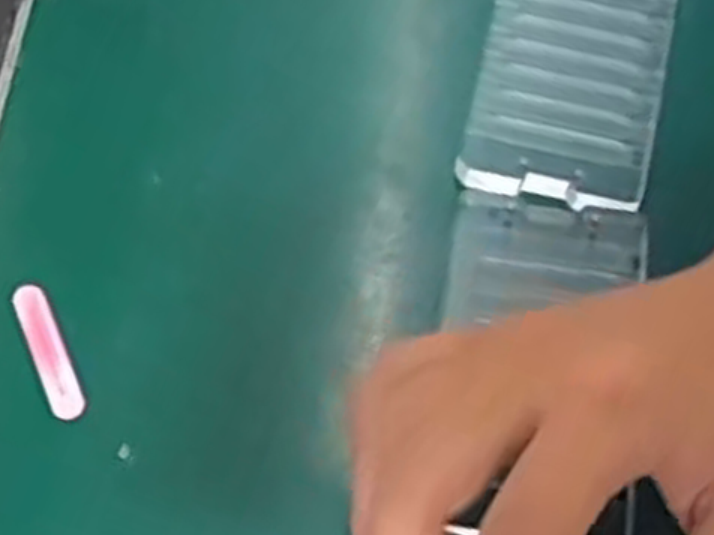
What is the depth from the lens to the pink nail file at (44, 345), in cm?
40.0
